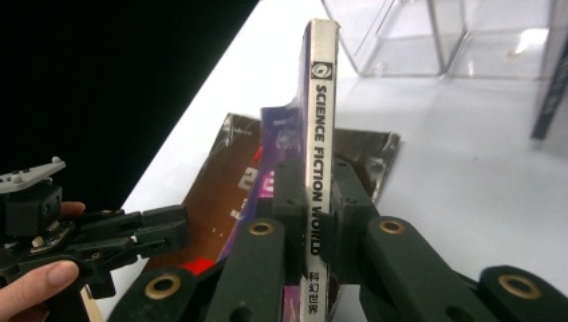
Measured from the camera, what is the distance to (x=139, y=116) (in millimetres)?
1113

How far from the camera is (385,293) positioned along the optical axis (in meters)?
0.064

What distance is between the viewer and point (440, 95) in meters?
0.221

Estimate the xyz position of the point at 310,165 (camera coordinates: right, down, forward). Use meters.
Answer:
(0.008, 0.001, 0.083)

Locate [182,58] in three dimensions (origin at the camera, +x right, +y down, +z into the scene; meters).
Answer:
(-0.419, -0.429, 1.209)

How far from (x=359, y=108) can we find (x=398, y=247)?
0.213 metres

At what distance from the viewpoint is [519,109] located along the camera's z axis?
0.610ft

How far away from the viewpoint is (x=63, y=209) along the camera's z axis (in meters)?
0.263

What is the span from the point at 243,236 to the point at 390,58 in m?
0.254

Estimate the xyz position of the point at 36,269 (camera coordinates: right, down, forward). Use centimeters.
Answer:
(-17.0, 7.4, 19.9)

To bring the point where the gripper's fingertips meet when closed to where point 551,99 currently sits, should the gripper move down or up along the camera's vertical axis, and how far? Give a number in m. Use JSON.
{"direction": "up", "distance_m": 0.037}

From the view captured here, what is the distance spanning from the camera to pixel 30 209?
21.5 cm

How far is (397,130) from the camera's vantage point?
0.751ft

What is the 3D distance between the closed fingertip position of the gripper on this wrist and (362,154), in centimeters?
12.9

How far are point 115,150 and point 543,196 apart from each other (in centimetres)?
118.6

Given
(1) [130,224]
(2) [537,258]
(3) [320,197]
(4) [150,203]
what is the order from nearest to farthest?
(3) [320,197] < (2) [537,258] < (1) [130,224] < (4) [150,203]

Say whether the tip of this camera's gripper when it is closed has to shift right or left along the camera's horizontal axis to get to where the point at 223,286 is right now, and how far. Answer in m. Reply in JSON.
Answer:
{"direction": "left", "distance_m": 0.020}

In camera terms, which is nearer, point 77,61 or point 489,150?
point 489,150

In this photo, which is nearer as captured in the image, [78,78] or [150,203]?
[150,203]

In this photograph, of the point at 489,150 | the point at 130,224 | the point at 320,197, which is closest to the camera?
the point at 320,197

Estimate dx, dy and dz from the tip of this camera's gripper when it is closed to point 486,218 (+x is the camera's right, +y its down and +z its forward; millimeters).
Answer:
(109, 26, 56)

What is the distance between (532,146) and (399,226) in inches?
6.26

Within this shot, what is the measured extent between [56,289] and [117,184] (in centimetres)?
101.4

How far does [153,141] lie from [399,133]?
112.5 centimetres

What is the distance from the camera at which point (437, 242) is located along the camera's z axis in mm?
177

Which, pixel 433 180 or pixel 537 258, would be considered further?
pixel 433 180

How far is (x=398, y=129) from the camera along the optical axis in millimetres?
229
